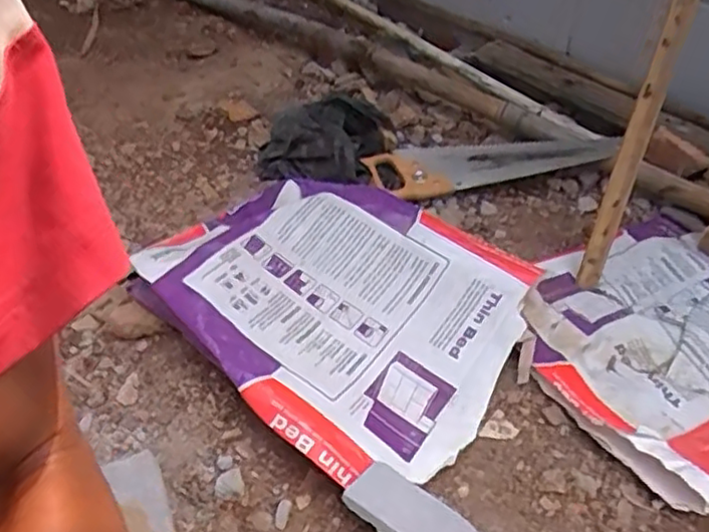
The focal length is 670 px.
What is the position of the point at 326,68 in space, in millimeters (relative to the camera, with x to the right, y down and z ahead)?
(-60, -428, 1455)

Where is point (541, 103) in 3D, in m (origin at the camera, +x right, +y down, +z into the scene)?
(0.366, -0.317, 1.312)

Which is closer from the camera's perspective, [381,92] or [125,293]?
[125,293]

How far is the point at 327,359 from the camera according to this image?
884mm

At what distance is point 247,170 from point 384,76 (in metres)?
0.390

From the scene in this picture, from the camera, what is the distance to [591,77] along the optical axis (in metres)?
1.275

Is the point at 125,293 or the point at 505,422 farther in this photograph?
the point at 125,293

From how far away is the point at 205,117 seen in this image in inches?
51.92

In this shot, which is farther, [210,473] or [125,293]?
[125,293]

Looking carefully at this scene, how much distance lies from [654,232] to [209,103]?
0.859 m

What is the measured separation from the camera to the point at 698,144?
3.900ft

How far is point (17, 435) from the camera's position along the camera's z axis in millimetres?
298

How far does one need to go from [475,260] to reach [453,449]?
27.4 centimetres

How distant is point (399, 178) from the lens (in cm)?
115.9

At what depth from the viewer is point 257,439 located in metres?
0.856

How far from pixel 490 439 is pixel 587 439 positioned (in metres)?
0.120

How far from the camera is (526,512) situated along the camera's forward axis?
0.791m

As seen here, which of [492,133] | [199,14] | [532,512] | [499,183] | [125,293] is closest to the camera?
[532,512]

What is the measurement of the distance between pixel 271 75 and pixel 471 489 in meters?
0.975

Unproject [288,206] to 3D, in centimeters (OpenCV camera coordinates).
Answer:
(-10.4, -9.4, 106.1)

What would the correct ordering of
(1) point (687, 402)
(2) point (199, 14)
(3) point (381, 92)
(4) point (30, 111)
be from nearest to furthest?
(4) point (30, 111) → (1) point (687, 402) → (3) point (381, 92) → (2) point (199, 14)

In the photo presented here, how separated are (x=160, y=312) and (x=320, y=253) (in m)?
0.245

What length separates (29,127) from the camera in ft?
0.849
